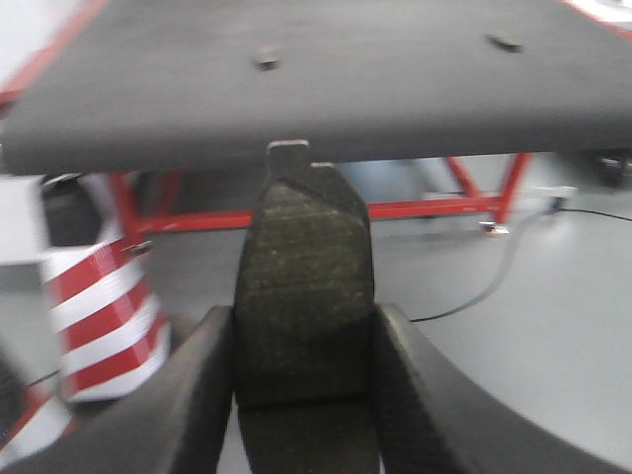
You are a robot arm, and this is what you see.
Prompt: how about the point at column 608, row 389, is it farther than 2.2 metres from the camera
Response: no

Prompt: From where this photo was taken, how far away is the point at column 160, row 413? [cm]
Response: 7.7 centimetres

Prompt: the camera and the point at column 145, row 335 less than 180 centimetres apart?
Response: yes

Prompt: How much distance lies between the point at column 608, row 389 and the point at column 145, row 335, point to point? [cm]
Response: 126.8 centimetres

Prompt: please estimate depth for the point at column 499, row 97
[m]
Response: 0.865 metres

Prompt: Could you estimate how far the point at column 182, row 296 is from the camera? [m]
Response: 1.627 metres

